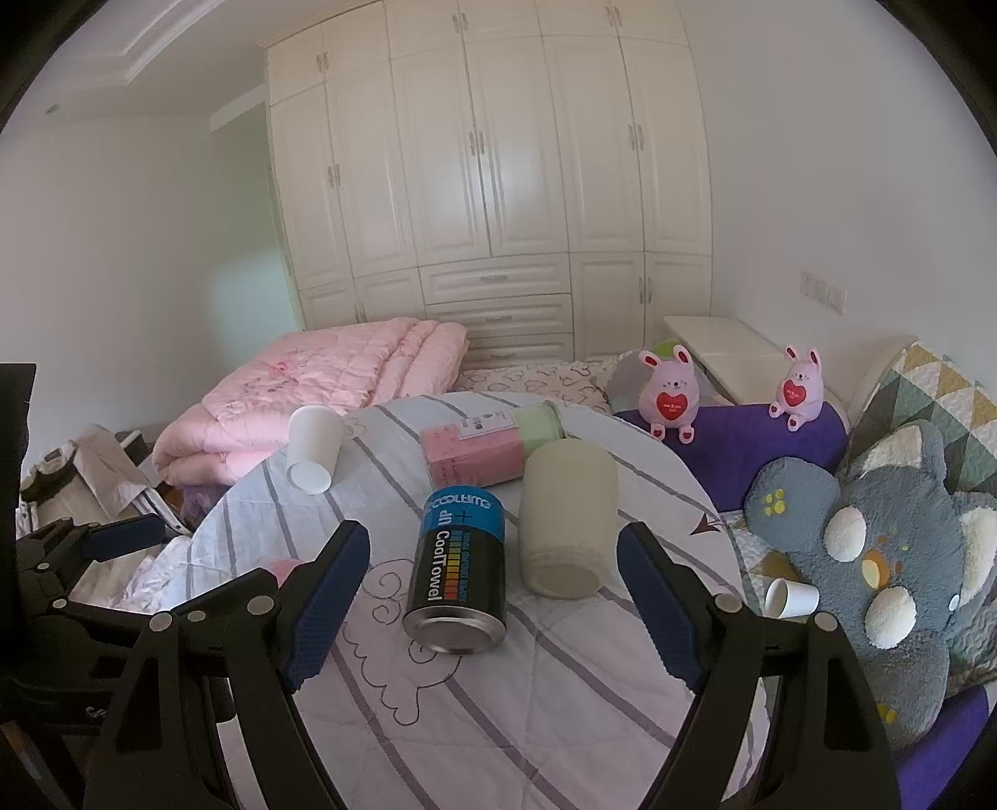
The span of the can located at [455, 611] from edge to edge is 2.3 in.
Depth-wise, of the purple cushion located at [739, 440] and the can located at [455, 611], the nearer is the can.
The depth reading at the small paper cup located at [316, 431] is 15.6 in.
